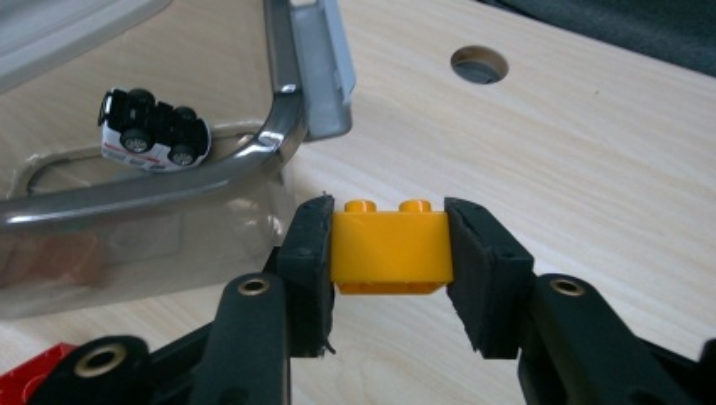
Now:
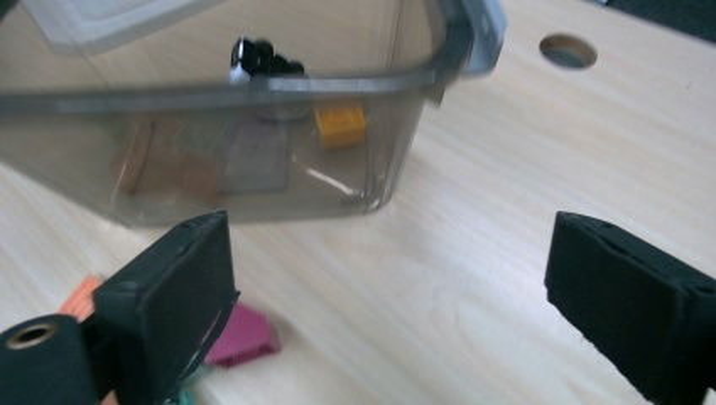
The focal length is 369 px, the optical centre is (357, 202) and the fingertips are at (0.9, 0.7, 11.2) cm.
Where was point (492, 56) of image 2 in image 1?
[344, 116]
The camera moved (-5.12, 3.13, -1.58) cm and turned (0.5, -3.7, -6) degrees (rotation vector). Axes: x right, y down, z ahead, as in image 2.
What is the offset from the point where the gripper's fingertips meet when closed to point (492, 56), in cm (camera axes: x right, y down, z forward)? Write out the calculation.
In image 1: (344, 116)
Lens distortion: small
Without the rotation = (344, 116) rotated by (-0.5, 3.7, 6) degrees = (377, 120)
Shift in x = 377 - 492 = -115 px
Pixels from centre = 377 - 357 = 20 px
Depth = (focal length * move right - pixels from centre * move ahead) / shift = (369 * (-5.12) - 20 * (-1.58)) / (-115) = (-1889.28 - (-31.6)) / (-115) = -1857.68 / (-115) = 16.2 cm
Right of the camera = (x - centre x) * depth / focal length = (492 - 357) * 16.2 / 369 = 5.9 cm
Down from the camera = (y - centre y) * depth / focal length = (56 - 202) * 16.2 / 369 = -6.4 cm
From the fingertips = (right, down, depth) - fingertips = (5.9, -6.4, 16.2) - (0.9, 0.7, 11.2) = (5.0, -7.1, 5.0) cm
Between the fingers? no
